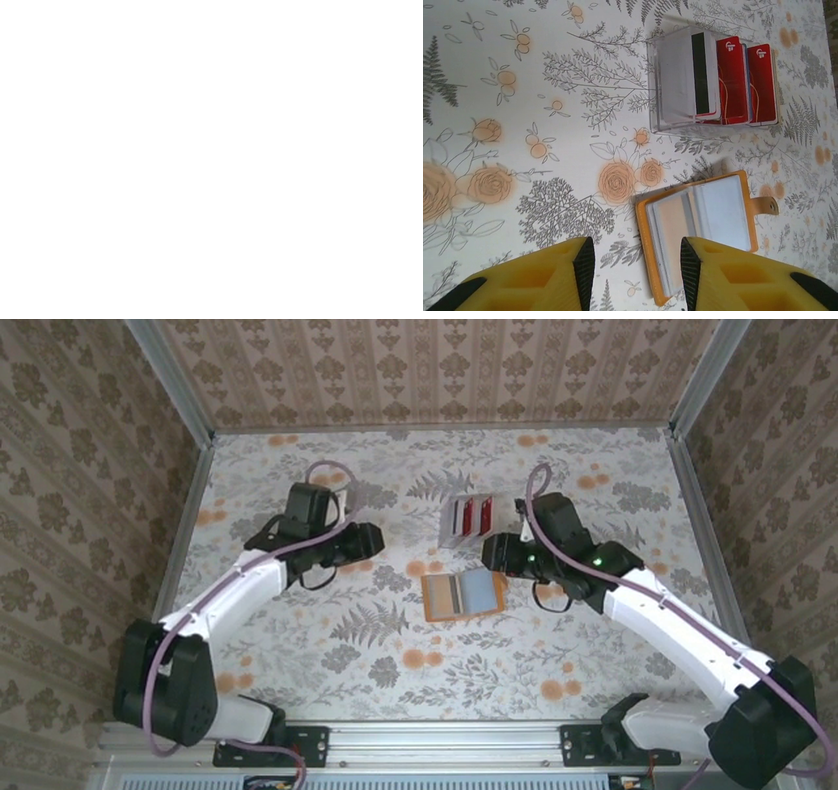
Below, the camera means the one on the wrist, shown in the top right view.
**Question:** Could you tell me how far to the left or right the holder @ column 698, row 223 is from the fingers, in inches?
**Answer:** From here, 2.8 inches to the right.

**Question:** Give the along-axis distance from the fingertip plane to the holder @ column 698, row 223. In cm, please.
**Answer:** Around 14.9 centimeters to go.

